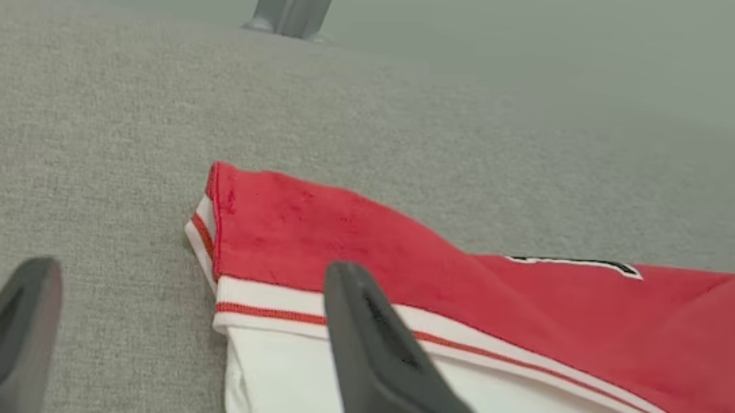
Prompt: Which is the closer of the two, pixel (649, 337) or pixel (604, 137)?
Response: Pixel (649, 337)

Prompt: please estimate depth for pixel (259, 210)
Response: About 23.6 cm

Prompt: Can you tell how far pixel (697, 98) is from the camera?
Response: About 100.6 cm

